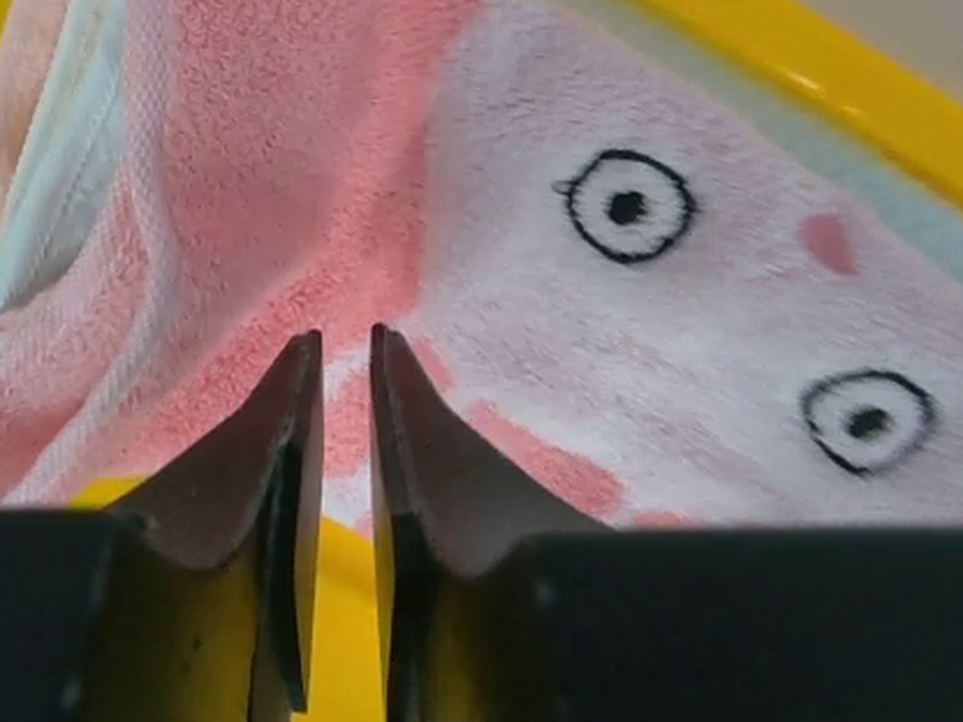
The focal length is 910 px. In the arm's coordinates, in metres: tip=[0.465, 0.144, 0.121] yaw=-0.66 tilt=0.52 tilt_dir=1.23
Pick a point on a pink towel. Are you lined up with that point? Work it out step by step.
Pink towel: pixel (373, 133)
Where the gripper would land: (370, 282)
Error right in the picture ≈ 0.001 m
Error up in the picture ≈ 0.030 m
Picture right, in the arm's axes = (cos(yaw), sin(yaw)) = (cos(-0.66), sin(-0.66)) = (0.790, -0.613)
Picture up, in the arm's axes = (-sin(yaw), cos(yaw)) = (0.613, 0.790)
Move = error right × picture right + error up × picture up = 0.001 × (0.790, -0.613) + 0.030 × (0.613, 0.790) = (0.019, 0.023) m
Target = tip + move = (0.465, 0.144) + (0.019, 0.023) = (0.484, 0.167) m
Length of the move = √(0.019² + 0.023²) = 0.030 m
Lined up (within 0.02 m)? 0.030 ≥ 0.02, so no
